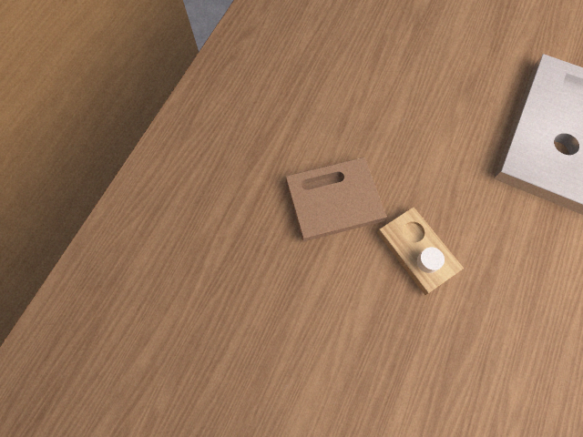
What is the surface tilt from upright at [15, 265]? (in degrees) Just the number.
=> 0
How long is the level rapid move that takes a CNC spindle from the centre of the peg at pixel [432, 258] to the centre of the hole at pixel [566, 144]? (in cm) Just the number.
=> 19.1
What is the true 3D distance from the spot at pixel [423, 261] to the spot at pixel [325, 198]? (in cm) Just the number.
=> 10.8
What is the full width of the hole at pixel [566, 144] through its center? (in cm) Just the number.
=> 2.5
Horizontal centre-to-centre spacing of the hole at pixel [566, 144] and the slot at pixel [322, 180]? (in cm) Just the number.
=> 24.7
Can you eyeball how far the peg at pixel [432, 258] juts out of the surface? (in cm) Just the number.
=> 1.3
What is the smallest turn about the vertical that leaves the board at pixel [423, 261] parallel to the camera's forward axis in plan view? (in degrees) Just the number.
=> 31
